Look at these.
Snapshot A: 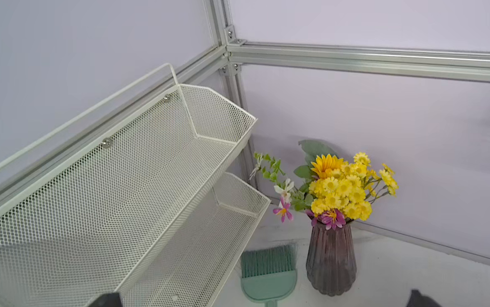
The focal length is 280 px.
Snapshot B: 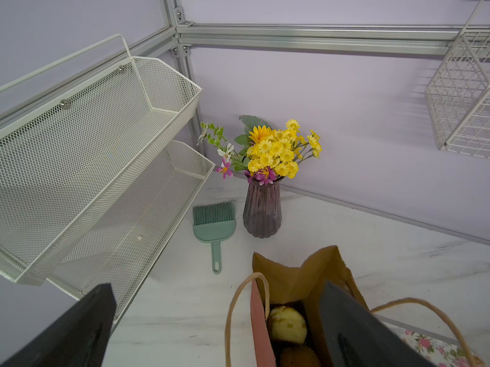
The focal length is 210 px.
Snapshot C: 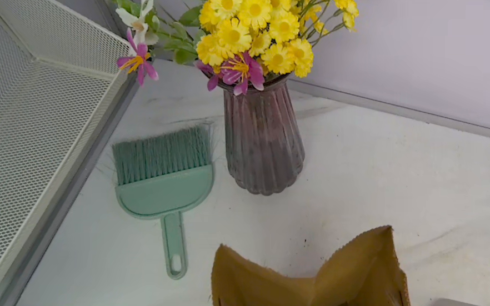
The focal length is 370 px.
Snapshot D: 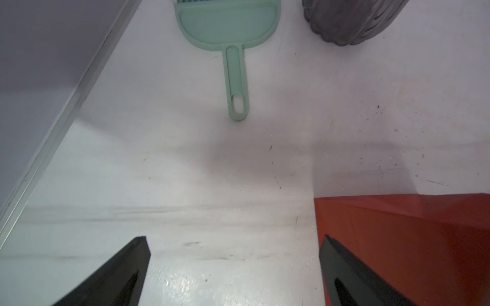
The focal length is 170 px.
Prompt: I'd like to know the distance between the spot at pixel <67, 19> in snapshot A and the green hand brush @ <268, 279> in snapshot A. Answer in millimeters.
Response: ~540 millimeters

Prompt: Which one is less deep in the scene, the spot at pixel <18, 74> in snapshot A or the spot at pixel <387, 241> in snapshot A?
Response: the spot at pixel <18, 74> in snapshot A

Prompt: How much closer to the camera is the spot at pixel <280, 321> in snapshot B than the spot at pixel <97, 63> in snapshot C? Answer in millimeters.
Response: 94 millimeters

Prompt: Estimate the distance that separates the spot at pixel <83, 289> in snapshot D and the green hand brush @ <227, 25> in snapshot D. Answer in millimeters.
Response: ~230 millimeters

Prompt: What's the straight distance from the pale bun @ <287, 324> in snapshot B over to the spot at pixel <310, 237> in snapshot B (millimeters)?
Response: ~238 millimeters

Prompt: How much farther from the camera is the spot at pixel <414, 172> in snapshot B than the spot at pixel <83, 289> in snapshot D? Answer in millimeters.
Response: 448 millimeters

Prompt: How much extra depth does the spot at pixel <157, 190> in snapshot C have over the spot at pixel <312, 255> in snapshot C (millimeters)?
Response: ~71 millimeters

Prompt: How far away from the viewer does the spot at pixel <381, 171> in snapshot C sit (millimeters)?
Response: ~514 millimeters

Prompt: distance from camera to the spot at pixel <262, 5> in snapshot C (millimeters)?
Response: ~270 millimeters

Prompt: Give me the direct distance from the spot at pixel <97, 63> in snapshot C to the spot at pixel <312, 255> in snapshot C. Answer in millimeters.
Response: ~315 millimeters

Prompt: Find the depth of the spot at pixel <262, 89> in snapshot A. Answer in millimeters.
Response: ~624 millimeters

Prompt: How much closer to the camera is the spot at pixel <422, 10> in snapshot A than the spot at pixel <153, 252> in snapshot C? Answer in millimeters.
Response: 124 millimeters

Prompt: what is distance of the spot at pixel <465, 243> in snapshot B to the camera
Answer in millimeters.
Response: ~548 millimeters

